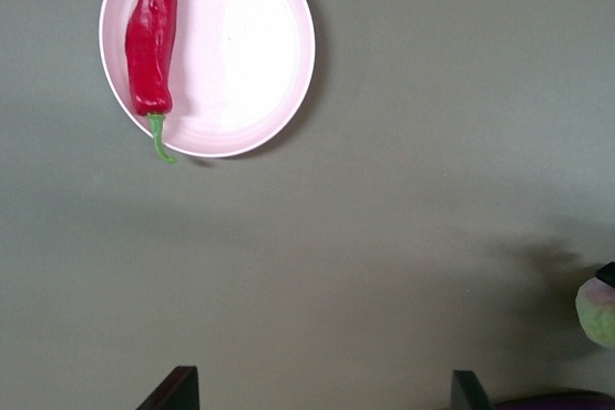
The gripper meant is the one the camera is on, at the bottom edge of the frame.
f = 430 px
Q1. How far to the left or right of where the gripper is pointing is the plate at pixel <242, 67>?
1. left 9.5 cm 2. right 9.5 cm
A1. 1

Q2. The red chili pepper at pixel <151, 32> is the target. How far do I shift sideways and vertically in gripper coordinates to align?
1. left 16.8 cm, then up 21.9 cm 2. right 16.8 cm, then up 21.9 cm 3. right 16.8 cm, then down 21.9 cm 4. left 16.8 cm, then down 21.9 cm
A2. 1

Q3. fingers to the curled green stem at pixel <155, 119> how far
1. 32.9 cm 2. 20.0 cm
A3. 1

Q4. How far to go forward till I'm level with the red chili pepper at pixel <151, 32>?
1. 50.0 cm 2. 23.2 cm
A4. 2

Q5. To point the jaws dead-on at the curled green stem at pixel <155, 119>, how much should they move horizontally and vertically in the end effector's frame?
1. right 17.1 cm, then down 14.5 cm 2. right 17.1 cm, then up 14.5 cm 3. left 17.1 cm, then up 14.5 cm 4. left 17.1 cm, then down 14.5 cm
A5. 3

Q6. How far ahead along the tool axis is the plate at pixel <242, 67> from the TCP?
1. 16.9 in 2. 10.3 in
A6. 2

